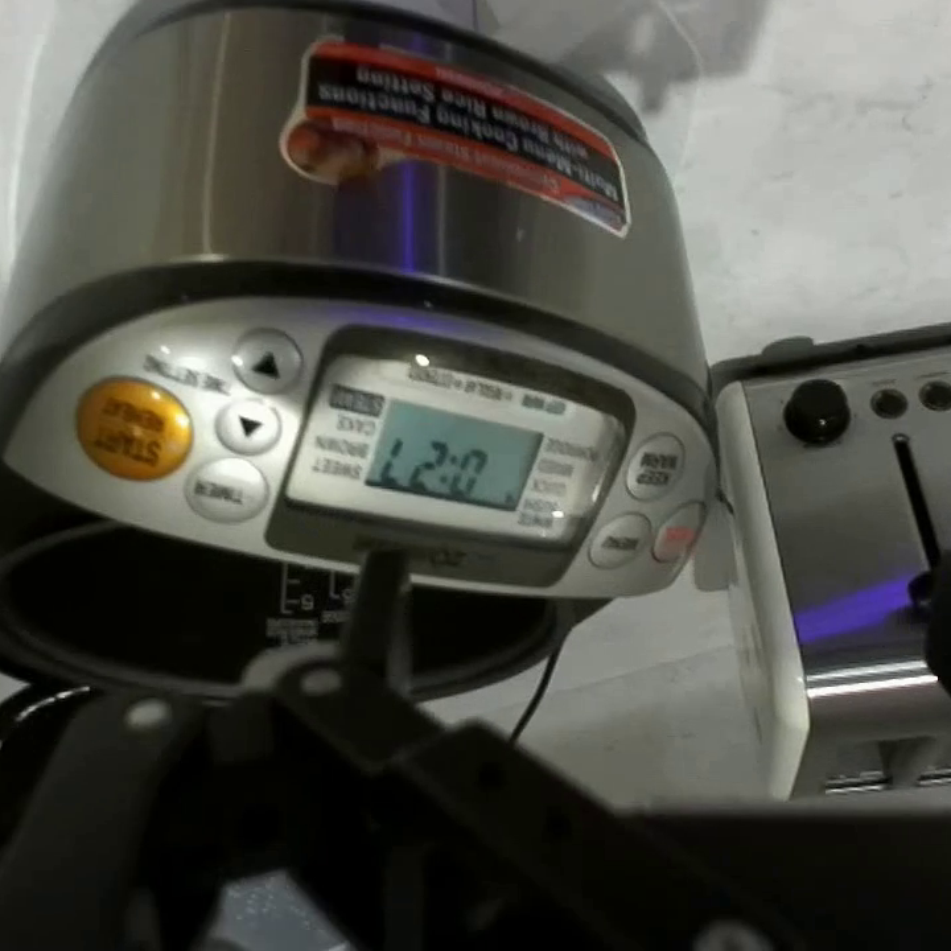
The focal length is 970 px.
Confirm or deny: the black knob located at (814, 414) is wider than 15mm.
Yes
How far from the camera would you say the black knob located at (814, 414) is? In millimeters, please.
446mm
